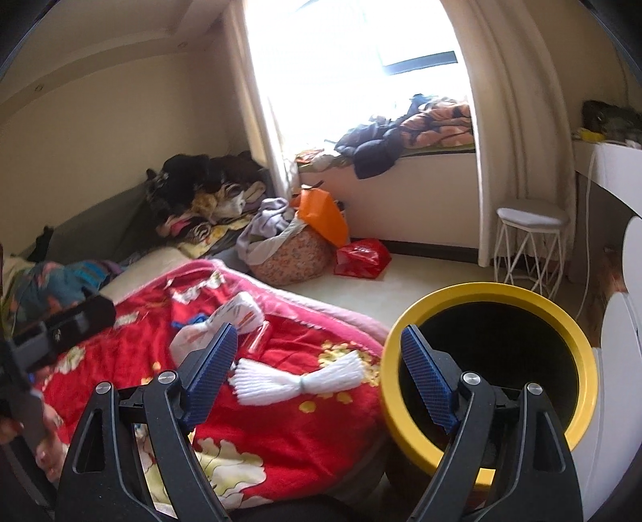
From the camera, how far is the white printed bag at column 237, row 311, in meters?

0.34

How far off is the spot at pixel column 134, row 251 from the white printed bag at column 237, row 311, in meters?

1.99

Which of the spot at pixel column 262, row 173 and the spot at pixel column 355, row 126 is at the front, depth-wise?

spot at pixel column 355, row 126

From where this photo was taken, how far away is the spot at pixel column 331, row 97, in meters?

2.05

